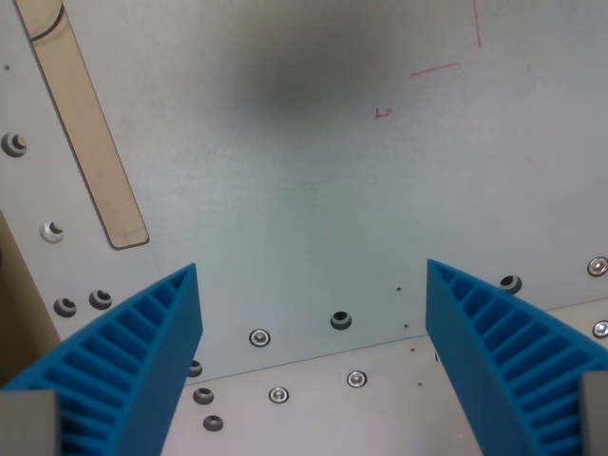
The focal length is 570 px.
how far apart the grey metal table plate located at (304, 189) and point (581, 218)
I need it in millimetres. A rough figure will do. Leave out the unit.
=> 249
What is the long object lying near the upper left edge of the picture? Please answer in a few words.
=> A flat tan strip
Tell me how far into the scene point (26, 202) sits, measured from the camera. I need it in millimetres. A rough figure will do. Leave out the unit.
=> 503
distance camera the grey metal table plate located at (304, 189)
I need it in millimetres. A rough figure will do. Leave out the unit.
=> 498
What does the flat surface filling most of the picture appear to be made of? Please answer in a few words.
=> Apparently metal
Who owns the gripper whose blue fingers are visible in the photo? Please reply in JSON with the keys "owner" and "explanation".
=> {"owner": null, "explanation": "The photo does not show who owns the gripper, so this cannot be determined."}
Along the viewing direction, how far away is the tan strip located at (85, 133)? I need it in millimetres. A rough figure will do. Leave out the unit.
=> 474
